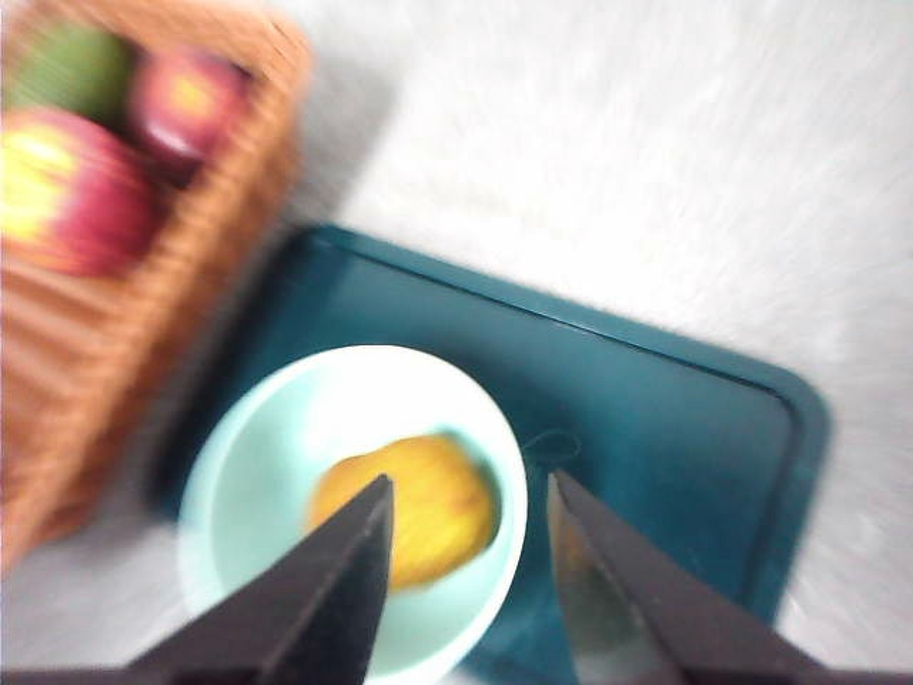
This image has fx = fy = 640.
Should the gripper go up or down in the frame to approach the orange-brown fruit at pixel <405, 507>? Down
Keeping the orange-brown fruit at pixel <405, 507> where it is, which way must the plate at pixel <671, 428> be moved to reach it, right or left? Left
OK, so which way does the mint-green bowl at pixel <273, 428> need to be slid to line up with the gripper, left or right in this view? Right
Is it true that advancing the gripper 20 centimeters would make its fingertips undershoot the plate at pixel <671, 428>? No
